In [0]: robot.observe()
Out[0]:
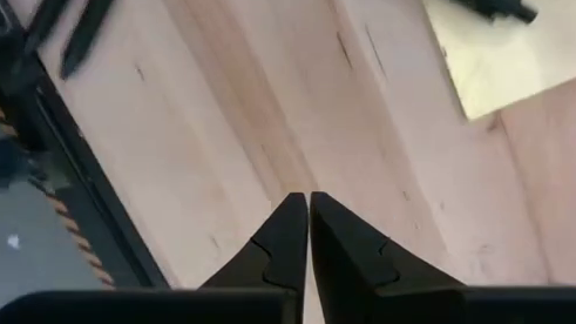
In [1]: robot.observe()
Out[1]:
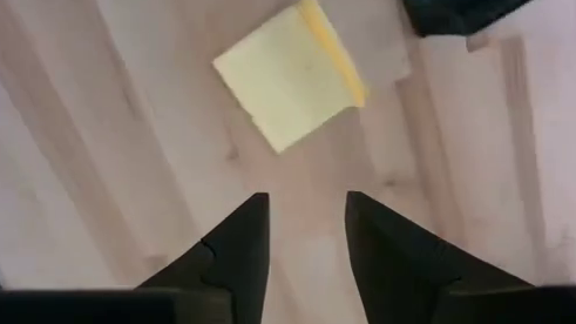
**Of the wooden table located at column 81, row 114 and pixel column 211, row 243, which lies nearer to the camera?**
pixel column 211, row 243

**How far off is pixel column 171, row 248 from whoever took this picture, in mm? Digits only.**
268

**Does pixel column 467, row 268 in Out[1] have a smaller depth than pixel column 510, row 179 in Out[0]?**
Yep.

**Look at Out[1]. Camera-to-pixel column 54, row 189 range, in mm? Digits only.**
239

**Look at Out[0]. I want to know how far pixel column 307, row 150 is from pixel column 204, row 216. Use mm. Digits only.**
60

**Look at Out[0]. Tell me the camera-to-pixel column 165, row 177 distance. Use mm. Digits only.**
184

